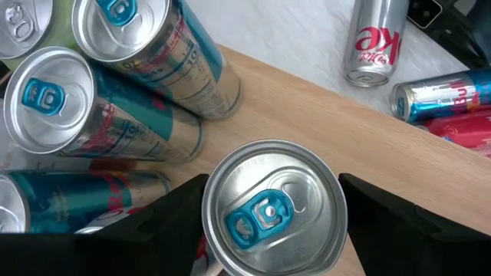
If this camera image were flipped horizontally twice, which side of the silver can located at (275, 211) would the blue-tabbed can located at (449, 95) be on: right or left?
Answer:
Right
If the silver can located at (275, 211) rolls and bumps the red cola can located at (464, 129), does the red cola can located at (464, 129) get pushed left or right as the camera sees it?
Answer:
Right
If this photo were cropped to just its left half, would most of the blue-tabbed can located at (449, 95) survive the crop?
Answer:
No
